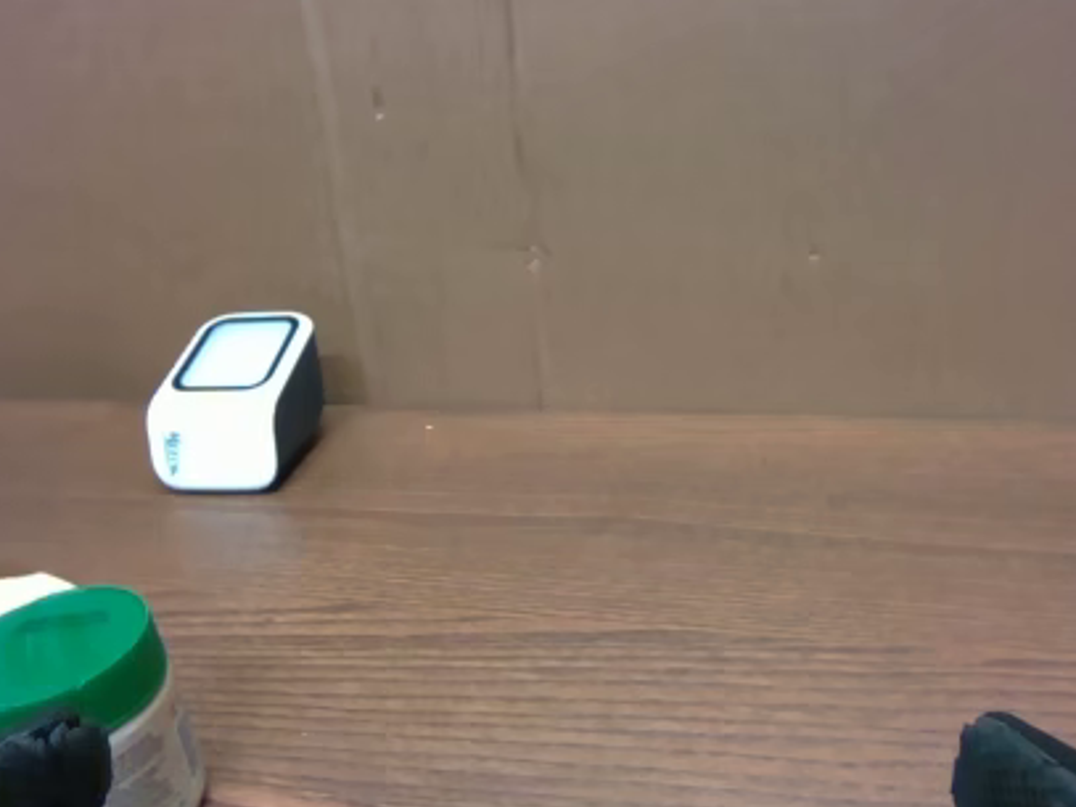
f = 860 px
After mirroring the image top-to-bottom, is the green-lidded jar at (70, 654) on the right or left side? left
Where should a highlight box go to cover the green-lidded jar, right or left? left
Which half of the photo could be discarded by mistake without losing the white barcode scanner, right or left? right
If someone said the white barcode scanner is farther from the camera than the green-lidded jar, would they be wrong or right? right
